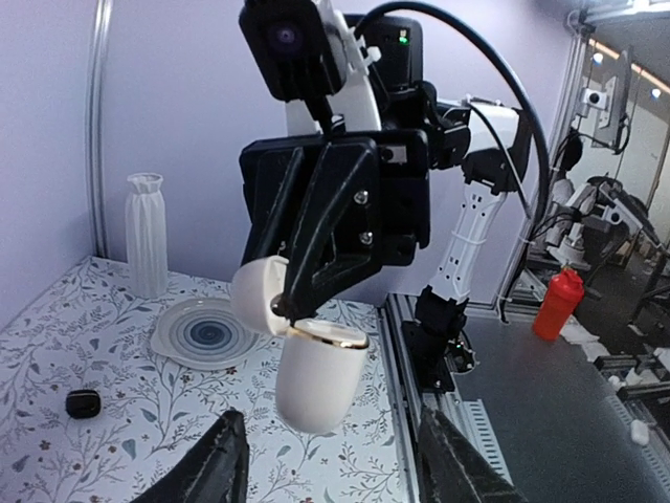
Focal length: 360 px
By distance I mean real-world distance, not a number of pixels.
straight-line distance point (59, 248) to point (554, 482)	102.1 cm
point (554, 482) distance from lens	38.3 cm
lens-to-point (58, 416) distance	35.7 cm
